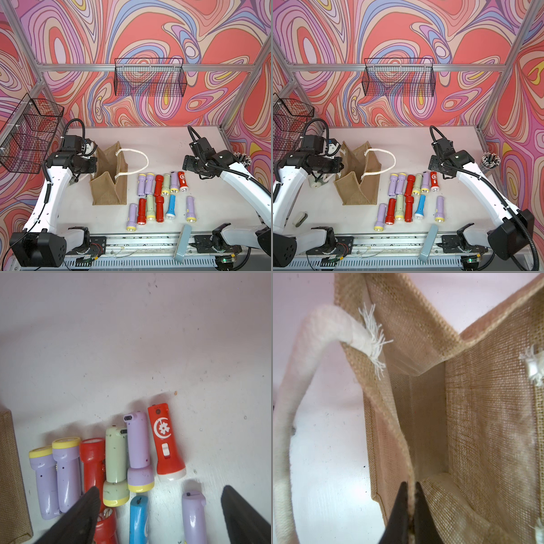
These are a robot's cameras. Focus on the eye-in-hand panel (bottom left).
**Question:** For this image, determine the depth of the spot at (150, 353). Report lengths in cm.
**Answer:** 28.9 cm

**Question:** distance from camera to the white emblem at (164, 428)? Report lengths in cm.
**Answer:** 24.4 cm

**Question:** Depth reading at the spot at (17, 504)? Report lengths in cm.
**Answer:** 33.9 cm

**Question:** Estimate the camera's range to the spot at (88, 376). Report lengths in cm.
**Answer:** 32.4 cm

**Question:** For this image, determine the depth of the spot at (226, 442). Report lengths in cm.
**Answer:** 24.4 cm

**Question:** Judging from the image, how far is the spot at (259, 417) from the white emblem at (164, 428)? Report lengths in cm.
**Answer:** 16.7 cm

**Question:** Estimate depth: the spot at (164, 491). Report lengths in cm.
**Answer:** 27.4 cm

